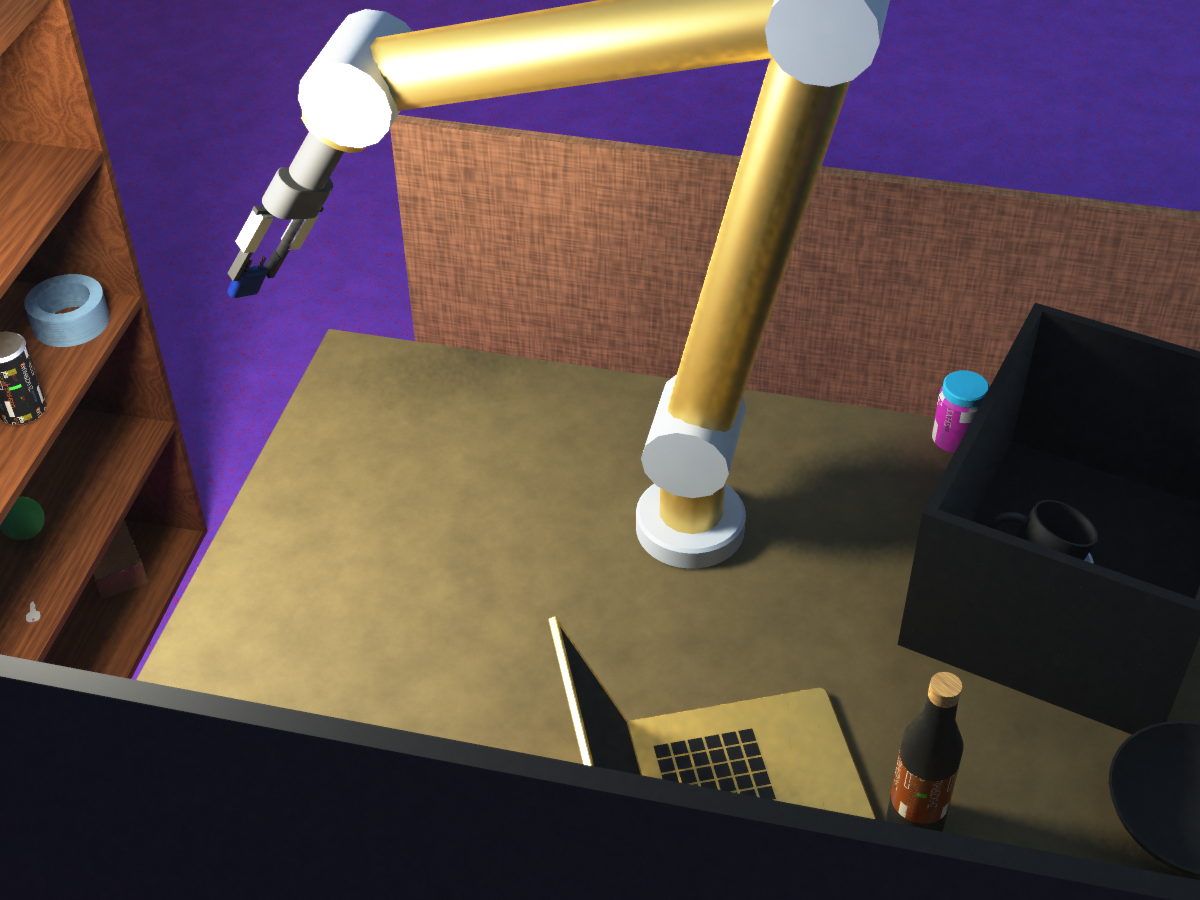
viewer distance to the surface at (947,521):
1.7 m
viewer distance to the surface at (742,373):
1.8 m
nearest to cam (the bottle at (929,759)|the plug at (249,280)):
The bottle
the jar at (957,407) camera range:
2.0 m
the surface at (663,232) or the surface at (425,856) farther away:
The surface at (663,232)
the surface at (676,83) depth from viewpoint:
3.9 m
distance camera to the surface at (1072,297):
2.4 m
